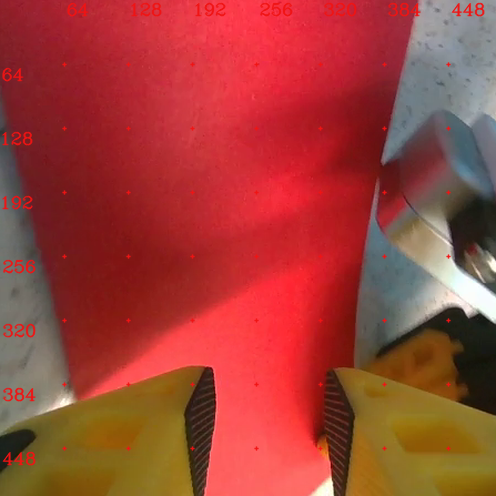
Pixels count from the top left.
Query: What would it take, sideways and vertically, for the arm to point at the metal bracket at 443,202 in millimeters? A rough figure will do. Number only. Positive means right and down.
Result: [+35, -38]
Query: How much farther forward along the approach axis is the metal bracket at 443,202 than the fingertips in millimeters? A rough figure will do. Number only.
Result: 14
